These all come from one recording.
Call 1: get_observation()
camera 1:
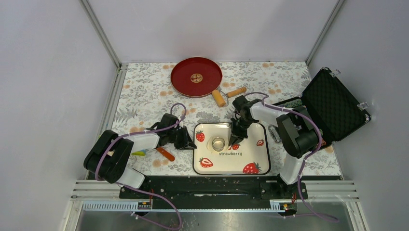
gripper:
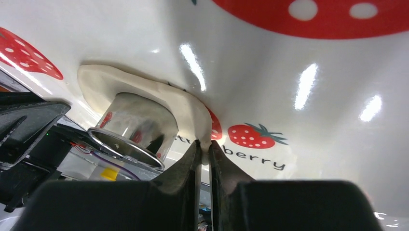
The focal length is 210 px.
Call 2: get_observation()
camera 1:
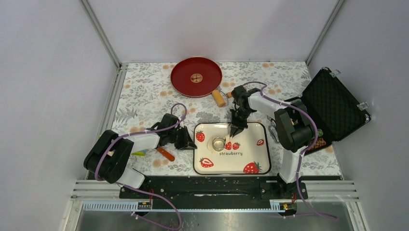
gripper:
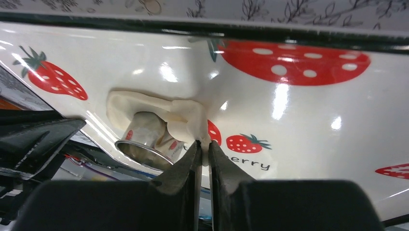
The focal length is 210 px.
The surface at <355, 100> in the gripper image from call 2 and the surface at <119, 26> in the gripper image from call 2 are 0.127 m apart.
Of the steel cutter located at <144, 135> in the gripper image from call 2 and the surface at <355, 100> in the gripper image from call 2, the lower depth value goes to the surface at <355, 100> in the gripper image from call 2.
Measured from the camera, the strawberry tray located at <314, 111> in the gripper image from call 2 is 0.126 m away.
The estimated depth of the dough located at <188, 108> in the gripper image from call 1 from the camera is 0.131 m.
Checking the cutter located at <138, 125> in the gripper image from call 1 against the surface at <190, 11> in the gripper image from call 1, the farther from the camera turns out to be the cutter located at <138, 125> in the gripper image from call 1.
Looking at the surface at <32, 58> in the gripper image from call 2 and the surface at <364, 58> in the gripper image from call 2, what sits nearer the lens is the surface at <364, 58> in the gripper image from call 2.
